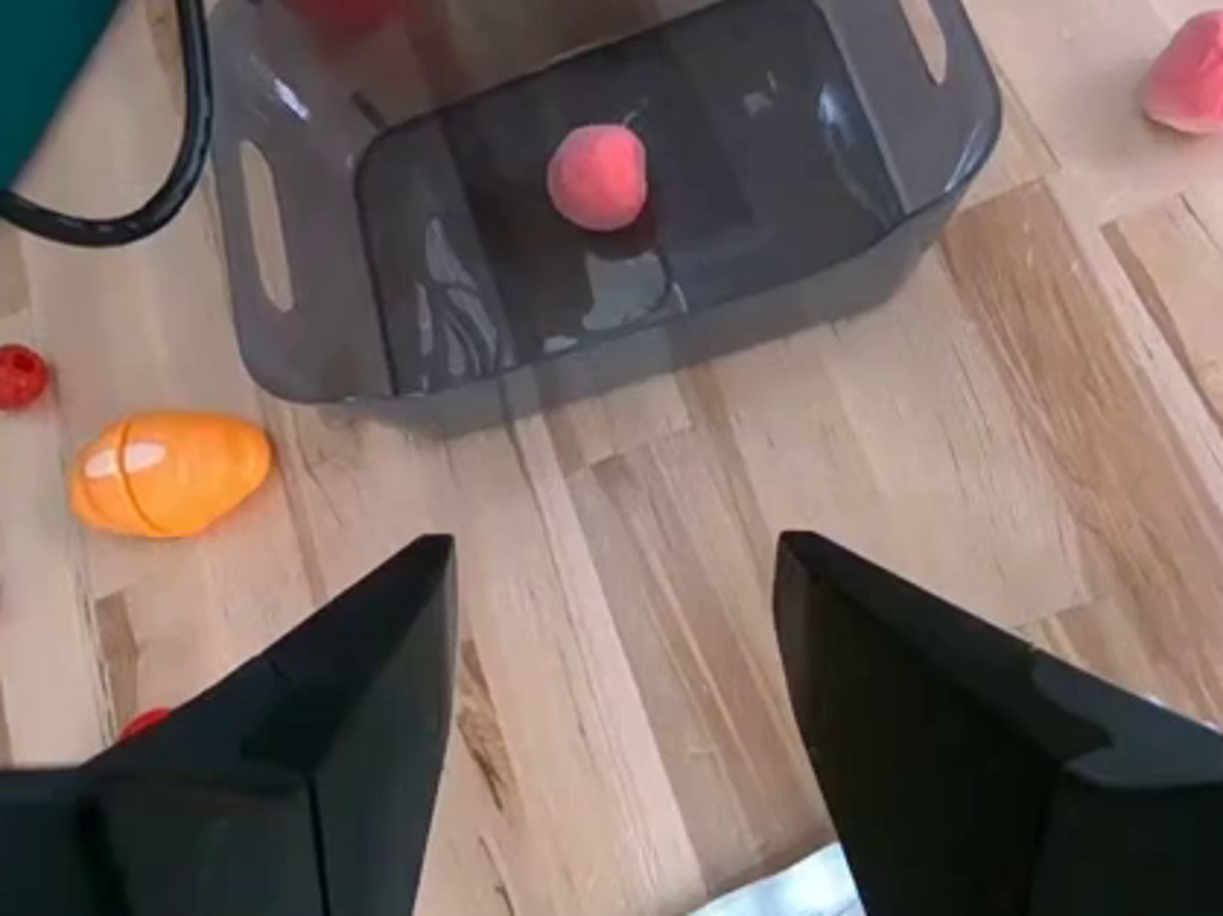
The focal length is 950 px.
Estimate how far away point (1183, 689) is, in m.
0.245
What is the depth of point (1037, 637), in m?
0.257
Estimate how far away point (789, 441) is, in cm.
28.8
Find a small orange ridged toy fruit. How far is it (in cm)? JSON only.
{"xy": [173, 468], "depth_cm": 30.8}
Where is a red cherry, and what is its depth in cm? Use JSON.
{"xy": [10, 377], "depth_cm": 35.1}
